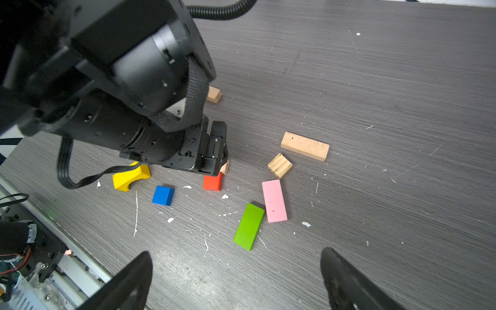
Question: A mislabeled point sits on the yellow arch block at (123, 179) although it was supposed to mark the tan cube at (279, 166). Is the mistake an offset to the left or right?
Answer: left

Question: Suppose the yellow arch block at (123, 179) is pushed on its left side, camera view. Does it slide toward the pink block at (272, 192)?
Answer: yes

